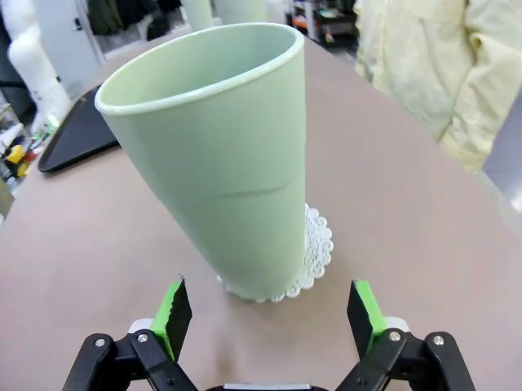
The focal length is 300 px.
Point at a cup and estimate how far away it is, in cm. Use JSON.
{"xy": [205, 112], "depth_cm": 8.2}
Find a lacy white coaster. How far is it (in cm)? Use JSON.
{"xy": [318, 238], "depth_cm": 22.5}
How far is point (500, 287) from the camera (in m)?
0.161
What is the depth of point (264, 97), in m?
0.087
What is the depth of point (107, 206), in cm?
30.2
